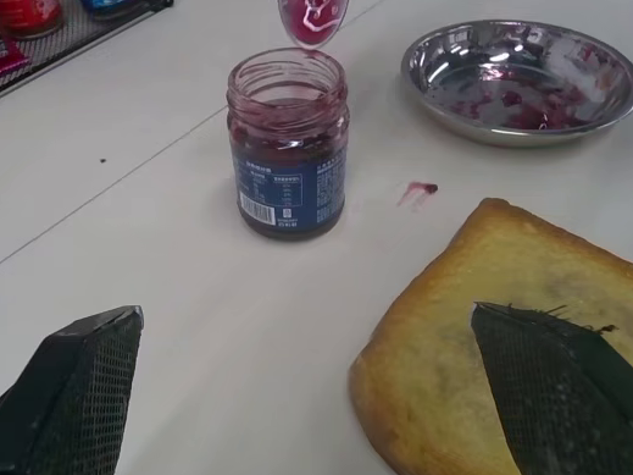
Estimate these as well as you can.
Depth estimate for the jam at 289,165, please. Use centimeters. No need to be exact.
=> About 21 centimeters.
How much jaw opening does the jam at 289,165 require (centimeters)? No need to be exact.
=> Something like 5 centimeters.
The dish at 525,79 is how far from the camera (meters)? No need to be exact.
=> It's 0.33 meters away.
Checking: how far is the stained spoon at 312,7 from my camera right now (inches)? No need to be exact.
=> Depth: 8 inches.
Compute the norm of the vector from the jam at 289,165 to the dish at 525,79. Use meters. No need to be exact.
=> Estimated: 0.23 meters.
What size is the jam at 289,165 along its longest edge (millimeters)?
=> It's 89 millimeters long.
